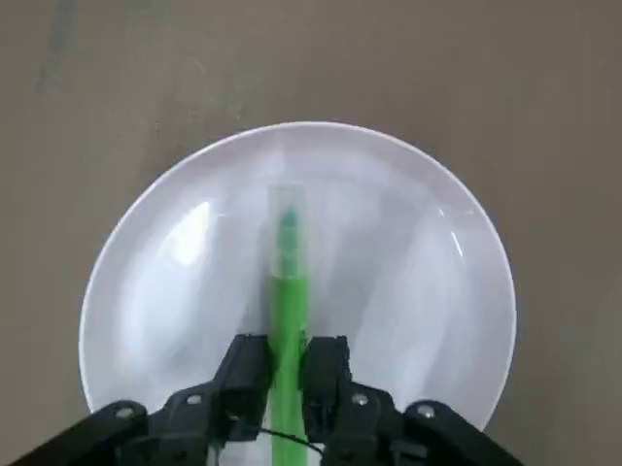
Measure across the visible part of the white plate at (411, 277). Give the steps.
Physical span: about 17.2 cm
Edge pixels: (97, 261), (511, 280)
Span in the image = sqrt((511 - 97)^2 + (280 - 261)^2) = 414 px
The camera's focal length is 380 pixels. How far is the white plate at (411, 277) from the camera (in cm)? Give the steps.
Distance from the camera = focal length * physical span / span in the image = 380 * 17.2 / 414 = 15.8 cm
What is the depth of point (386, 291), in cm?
17.1
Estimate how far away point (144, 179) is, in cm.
15.5
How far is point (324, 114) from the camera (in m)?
0.161
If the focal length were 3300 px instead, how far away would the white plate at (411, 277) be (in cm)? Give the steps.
Distance from the camera = focal length * physical span / span in the image = 3300 * 17.2 / 414 = 137.1 cm
